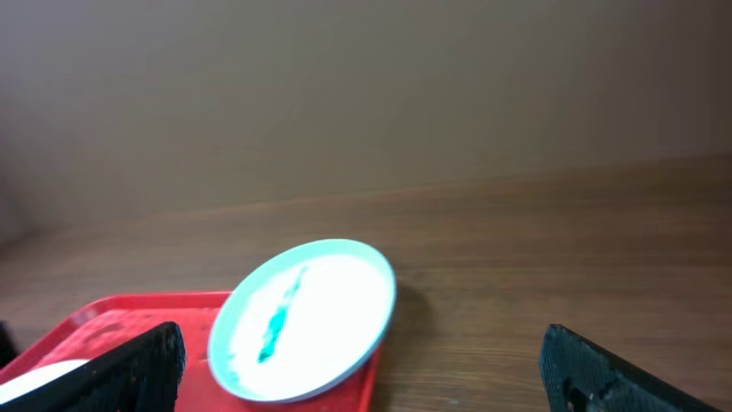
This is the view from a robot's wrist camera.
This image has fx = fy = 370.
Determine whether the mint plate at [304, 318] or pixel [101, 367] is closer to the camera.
pixel [101, 367]
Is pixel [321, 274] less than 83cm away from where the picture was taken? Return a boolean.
true
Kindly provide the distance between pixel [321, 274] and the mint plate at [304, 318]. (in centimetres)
5.7cm
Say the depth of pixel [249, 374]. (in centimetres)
32.1cm
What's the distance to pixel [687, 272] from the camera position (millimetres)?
329mm
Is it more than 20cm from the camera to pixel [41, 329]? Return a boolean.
true
